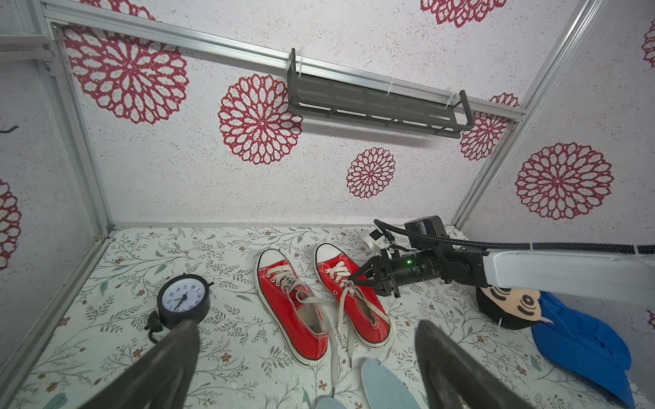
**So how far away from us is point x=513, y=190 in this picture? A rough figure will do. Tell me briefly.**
Approximately 788 millimetres.

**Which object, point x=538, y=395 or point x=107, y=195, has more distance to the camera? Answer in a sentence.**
I'd go with point x=107, y=195.

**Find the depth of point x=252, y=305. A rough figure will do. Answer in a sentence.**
It's roughly 459 millimetres from the lens.

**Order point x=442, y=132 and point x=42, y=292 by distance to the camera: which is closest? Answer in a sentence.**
Point x=42, y=292 is the nearer one.

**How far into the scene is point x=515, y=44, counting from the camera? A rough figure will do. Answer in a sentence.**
I'd estimate 632 millimetres.

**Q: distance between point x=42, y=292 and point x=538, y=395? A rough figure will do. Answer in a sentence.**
They're about 929 millimetres apart.

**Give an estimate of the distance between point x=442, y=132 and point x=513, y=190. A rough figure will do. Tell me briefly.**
Straight line: 422 millimetres.

